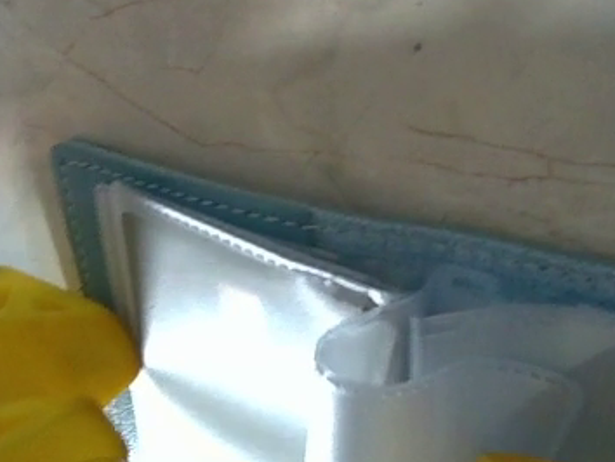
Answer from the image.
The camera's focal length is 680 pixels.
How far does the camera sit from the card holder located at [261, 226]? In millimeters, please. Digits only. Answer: 105
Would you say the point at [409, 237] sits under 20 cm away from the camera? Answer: yes
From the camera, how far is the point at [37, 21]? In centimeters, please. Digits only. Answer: 11.6
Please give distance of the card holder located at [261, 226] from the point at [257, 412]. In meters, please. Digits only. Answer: 0.038
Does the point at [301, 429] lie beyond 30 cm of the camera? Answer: no
